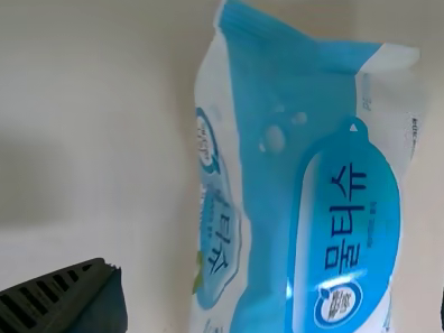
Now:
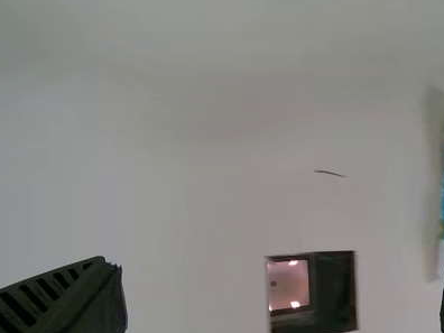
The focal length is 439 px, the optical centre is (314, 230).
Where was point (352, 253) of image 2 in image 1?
out of view
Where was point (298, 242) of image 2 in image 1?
out of view
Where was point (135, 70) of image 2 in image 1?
out of view
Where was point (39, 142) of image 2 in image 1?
out of view
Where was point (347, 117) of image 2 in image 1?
out of view
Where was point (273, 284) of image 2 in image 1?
out of view
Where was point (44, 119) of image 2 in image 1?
out of view
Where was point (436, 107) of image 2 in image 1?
out of view
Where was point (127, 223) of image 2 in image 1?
out of view
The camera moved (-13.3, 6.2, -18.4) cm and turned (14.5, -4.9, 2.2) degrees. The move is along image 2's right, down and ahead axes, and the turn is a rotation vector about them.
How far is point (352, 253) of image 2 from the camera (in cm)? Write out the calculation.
Match in image 1: out of view, so can't triangulate
Depth ≈ 32.2 cm
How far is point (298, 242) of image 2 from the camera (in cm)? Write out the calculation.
Match in image 1: out of view, so can't triangulate
Depth ≈ 30.2 cm
